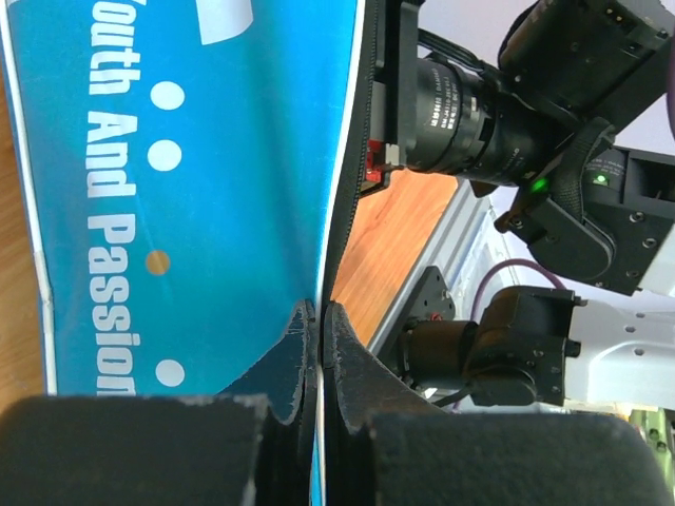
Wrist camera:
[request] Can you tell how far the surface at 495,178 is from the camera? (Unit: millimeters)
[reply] 261 millimeters.
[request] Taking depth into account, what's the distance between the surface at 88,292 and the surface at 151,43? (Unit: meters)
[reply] 0.092 meters.
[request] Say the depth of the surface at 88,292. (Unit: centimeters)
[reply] 16.3 centimeters.
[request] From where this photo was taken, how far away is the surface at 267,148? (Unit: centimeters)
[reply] 15.0 centimeters.
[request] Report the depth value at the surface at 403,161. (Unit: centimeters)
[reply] 20.2 centimeters.
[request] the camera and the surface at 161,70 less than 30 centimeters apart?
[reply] Yes.
